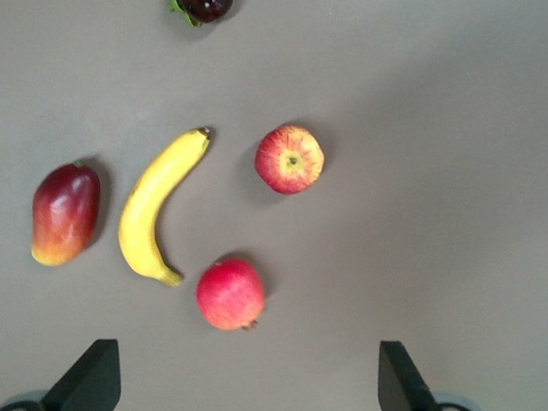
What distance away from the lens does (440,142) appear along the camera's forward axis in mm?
530

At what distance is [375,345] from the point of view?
58.7 centimetres

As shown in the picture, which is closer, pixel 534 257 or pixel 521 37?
pixel 521 37

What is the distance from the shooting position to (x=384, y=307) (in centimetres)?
57.5

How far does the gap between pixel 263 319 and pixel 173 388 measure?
15.3 cm

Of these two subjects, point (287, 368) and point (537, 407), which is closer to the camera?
point (287, 368)

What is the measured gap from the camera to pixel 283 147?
0.460 meters

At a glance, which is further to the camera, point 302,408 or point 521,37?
point 302,408

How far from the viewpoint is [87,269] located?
541mm

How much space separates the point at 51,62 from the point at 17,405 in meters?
0.469

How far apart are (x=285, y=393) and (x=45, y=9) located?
0.548 metres

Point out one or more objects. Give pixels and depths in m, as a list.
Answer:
- banana [154,204]: 0.495 m

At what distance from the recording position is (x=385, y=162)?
0.532 metres

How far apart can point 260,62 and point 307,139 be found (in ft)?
0.370

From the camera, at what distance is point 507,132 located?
0.533 metres

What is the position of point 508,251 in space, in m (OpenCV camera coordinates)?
(0.304, 0.059, 0.567)

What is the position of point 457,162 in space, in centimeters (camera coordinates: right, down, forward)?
(22.5, -5.3, 53.7)

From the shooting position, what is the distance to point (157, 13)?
18.92 inches
